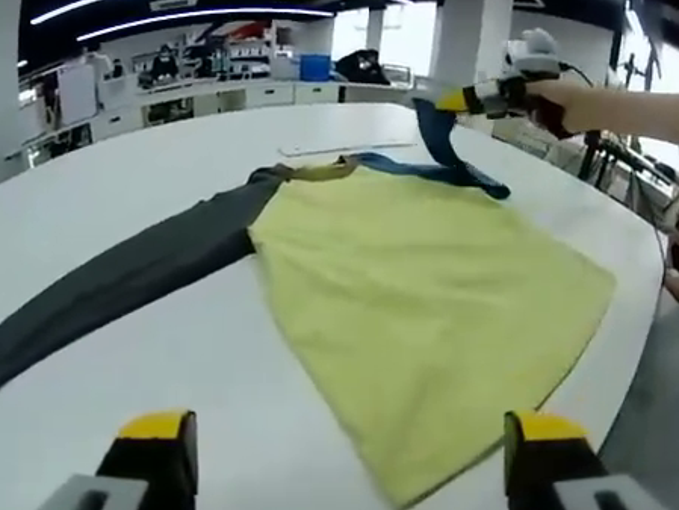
Where in the image do you see the garment, and how far from the camera (in cm)?
(x=424, y=288), 25 cm

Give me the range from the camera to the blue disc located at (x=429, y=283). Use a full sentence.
No blue disc in view, so I can't say.

Q: distance between the spot at (x=392, y=58) and the spot at (x=475, y=68)? Use a full sentence.
The Euclidean distance from the spot at (x=392, y=58) to the spot at (x=475, y=68) measures 206 cm.

The dark grey sleeve located at (x=106, y=288) is less than 50 cm from camera, true? (Y/N)
Y

Point to a blue sleeve.
(x=434, y=129)

